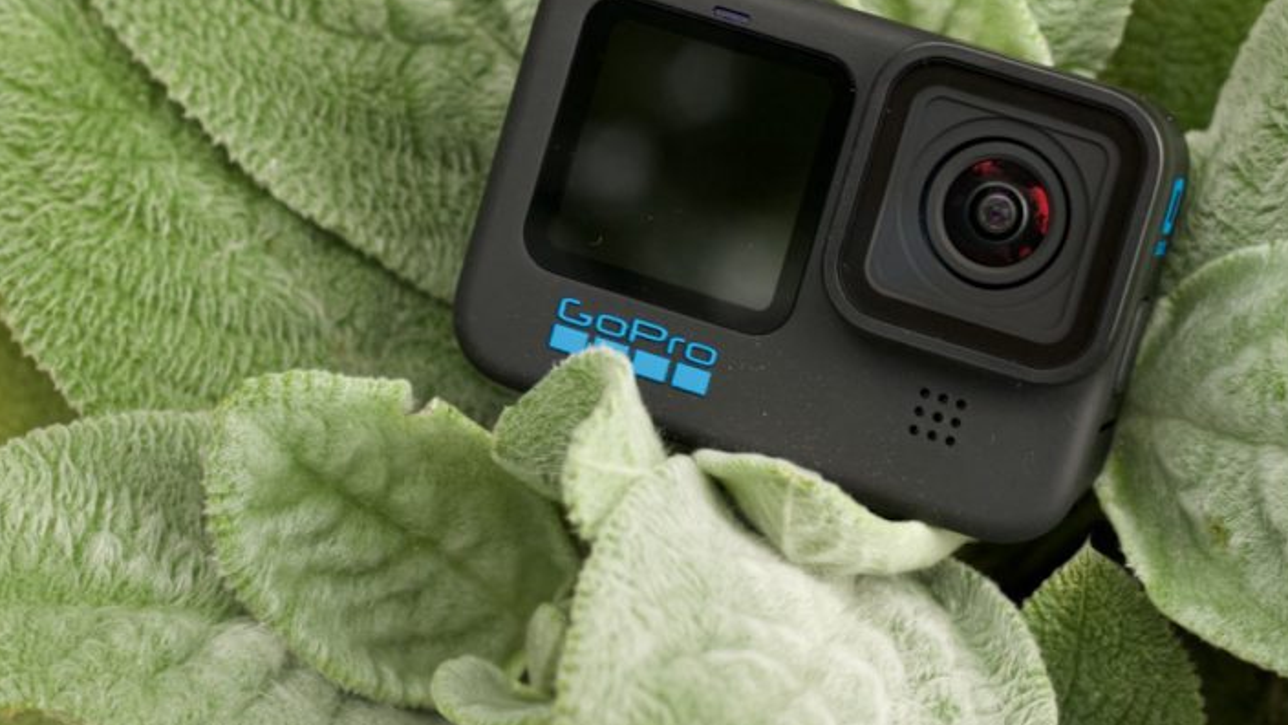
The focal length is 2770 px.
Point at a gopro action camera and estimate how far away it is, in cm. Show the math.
Pixel: (822, 237)
Opposite edges: (507, 123), (1131, 348)
Size in pixels = √((1131 − 507)² + (348 − 123)²) = 663 px
Actual size ≈ 7.0 cm
Depth = focal length × actual size ÷ size in pixels = 2770 × 7.0 ÷ 663 = 29.2 cm
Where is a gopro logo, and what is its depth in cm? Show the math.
Pixel: (637, 345)
Opposite edges: (558, 319), (708, 372)
Size in pixels = √((708 − 558)² + (372 − 319)²) = 159 px
Actual size ≈ 1.7 cm
Depth = focal length × actual size ÷ size in pixels = 2770 × 1.7 ÷ 159 = 29.6 cm
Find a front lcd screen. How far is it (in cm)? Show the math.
Pixel: (688, 163)
Opposite edges: (681, 13), (692, 313)
Size in pixels = √((692 − 681)² + (313 − 13)²) = 300 px
Actual size ≈ 3.2 cm
Depth = focal length × actual size ÷ size in pixels = 2770 × 3.2 ÷ 300 = 29.5 cm
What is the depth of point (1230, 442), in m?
0.290
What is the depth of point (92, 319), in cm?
31.6
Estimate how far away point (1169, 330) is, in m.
0.305
